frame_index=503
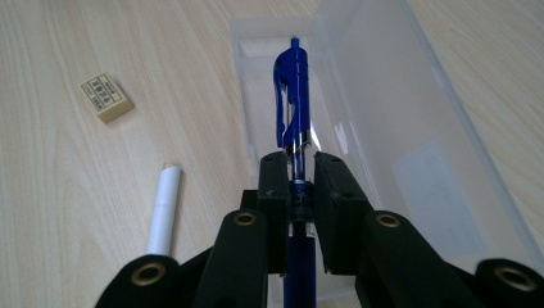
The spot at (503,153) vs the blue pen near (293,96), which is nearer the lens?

The nearer one is the blue pen near (293,96).

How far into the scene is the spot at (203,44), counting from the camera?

Roughly 23.8cm.

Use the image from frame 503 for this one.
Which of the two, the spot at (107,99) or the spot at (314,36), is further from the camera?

The more distant is the spot at (314,36).

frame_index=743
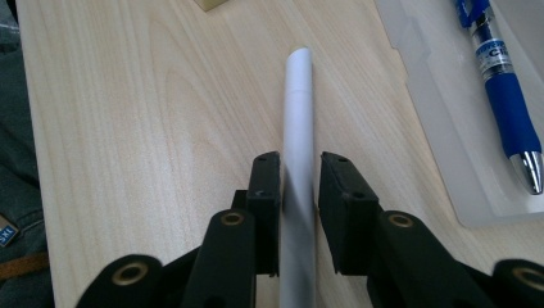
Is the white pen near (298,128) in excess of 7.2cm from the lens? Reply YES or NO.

YES

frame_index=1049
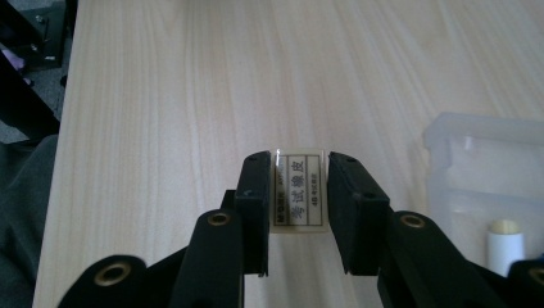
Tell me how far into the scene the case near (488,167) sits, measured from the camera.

It's roughly 15.3cm from the lens.

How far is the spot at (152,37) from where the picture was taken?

The spot at (152,37) sits about 19.7cm away.

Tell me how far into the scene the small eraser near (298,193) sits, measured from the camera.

That's 8.8cm.

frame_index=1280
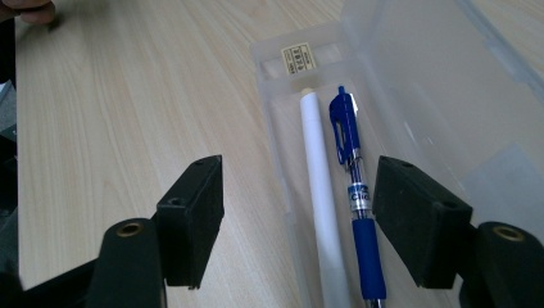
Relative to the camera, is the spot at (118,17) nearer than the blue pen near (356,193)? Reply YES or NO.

NO

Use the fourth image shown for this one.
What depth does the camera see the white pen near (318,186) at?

Depth: 16.2cm.

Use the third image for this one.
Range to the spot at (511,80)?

17.4cm.

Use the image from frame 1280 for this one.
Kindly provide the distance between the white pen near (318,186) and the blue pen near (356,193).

Looks like 2.1cm.

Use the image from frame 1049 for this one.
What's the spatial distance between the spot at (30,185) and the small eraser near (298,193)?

About 26.7cm apart.

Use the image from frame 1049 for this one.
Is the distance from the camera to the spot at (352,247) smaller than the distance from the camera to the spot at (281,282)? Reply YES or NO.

YES

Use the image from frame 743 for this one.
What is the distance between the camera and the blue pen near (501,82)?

Roughly 12.5cm from the viewpoint.

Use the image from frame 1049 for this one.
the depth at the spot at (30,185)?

I'd estimate 24.1cm.

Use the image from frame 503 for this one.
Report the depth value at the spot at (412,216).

It's roughly 14.8cm from the lens.

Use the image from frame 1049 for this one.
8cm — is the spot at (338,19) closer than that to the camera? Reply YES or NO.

NO

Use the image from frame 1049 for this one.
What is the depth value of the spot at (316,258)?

Depth: 13.8cm.

